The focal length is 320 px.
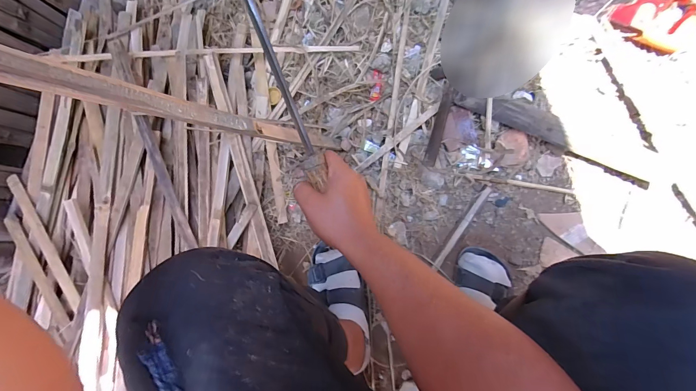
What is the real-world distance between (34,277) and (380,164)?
0.74 meters

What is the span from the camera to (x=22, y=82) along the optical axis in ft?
0.64

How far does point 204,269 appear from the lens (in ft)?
1.05

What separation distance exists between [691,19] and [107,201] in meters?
1.15

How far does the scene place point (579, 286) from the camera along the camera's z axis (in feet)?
0.93

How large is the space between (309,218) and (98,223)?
1.640ft

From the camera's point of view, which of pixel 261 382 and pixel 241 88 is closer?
pixel 261 382

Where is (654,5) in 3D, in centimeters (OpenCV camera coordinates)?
(57.1, -35.4, 60.3)

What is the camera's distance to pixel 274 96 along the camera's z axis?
0.71 metres

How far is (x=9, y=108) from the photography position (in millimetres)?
671

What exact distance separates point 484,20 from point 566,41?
15.8 centimetres

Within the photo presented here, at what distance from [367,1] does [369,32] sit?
71 mm

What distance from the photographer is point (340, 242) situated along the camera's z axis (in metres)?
0.36

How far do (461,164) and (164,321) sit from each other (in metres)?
0.56

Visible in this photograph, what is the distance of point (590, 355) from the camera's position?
0.26 meters

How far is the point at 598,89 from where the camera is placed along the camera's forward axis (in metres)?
0.63

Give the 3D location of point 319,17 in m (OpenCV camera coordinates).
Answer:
(-0.061, -0.386, 0.702)

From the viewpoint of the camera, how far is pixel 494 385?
0.24 metres

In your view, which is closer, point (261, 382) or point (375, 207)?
point (261, 382)

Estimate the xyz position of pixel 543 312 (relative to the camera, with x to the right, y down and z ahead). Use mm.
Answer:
(174, 104, 288)

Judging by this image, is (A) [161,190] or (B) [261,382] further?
(A) [161,190]
